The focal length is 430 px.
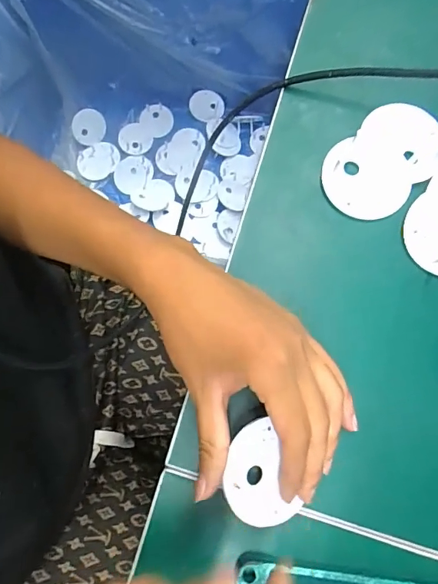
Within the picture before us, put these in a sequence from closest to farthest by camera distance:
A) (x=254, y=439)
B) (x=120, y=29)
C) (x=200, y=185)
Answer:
(x=254, y=439) < (x=120, y=29) < (x=200, y=185)

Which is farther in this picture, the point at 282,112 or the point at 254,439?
the point at 282,112

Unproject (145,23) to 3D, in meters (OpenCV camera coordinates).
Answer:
(-0.102, -0.375, 0.607)

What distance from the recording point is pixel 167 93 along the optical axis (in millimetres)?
780

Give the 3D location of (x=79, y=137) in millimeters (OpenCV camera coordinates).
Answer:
(-249, -277, 777)

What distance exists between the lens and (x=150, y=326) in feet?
1.440

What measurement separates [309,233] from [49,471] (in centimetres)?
26.1

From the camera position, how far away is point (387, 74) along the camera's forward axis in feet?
1.005

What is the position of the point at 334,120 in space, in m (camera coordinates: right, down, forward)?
(0.085, -0.126, 0.319)

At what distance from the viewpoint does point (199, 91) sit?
747mm

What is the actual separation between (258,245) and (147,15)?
46.9cm

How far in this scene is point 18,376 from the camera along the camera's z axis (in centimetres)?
30.4

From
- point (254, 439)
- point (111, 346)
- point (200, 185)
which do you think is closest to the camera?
point (254, 439)

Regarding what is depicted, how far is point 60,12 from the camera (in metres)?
0.622

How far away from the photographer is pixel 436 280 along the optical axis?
29.5 cm

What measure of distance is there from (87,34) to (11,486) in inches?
24.71

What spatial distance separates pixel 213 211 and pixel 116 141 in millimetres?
220

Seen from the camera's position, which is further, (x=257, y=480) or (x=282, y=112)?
(x=282, y=112)

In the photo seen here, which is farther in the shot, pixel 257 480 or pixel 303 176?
pixel 303 176

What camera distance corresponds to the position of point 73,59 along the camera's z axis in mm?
685

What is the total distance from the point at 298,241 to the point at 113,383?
0.782ft

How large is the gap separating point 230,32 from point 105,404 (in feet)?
1.625

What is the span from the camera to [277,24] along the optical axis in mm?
556
